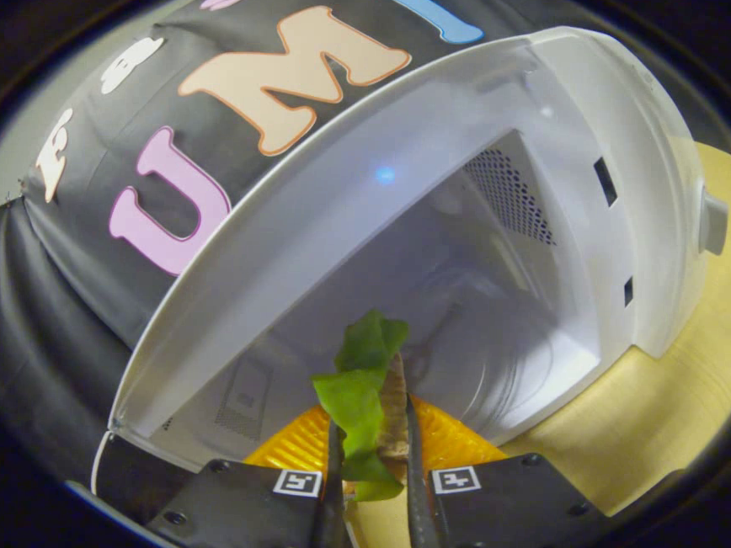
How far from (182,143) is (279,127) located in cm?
20.0

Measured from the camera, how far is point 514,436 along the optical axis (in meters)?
0.158

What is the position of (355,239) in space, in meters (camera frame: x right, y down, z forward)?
(-0.002, -0.010, 0.065)

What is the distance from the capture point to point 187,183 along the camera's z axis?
409 millimetres

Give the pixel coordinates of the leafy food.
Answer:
(360, 388)

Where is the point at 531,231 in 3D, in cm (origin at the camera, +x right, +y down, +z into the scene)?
(8.6, -2.6, 12.0)

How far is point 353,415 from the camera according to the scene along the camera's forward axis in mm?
93

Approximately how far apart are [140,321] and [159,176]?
426 mm

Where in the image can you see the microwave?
(612, 186)

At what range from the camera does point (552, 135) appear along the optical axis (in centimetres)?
6.2

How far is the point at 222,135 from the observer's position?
38.0 cm

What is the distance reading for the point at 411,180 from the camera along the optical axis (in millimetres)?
62

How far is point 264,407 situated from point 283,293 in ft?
0.842

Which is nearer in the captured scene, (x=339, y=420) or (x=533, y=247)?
(x=339, y=420)

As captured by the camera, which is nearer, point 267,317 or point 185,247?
point 267,317

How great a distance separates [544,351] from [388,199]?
19.9cm

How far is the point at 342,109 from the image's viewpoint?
1.301ft

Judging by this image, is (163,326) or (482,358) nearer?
(163,326)

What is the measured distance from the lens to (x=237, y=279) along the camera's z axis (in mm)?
65
